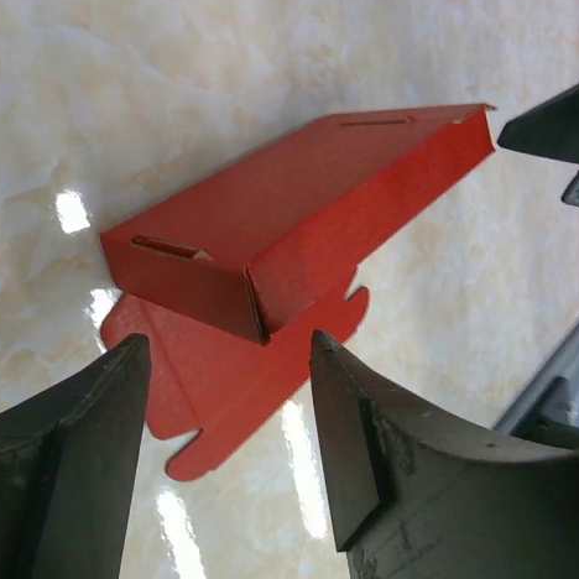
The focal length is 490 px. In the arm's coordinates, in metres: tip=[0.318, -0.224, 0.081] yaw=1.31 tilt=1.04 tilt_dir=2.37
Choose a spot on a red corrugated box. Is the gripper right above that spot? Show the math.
Red corrugated box: pixel (245, 248)
Going straight down, the gripper lands at: (228, 345)
Error right in the image ≈ -0.002 m
Error up in the image ≈ 0.030 m
Image right, in the arm's axes = (cos(yaw), sin(yaw)) = (cos(1.31), sin(1.31)) = (0.258, 0.966)
Image up, in the arm's axes = (-sin(yaw), cos(yaw)) = (-0.966, 0.258)
Move = error right × image right + error up × image up = -0.002 × (0.258, 0.966) + 0.030 × (-0.966, 0.258) = (-0.029, 0.006) m
New position = tip + move = (0.318, -0.224) + (-0.029, 0.006) = (0.289, -0.218) m
Distance to move = √((-0.029)² + 0.006²) = 0.030 m
Lined up (within 0.02 m)? 0.030 ≥ 0.02, so no
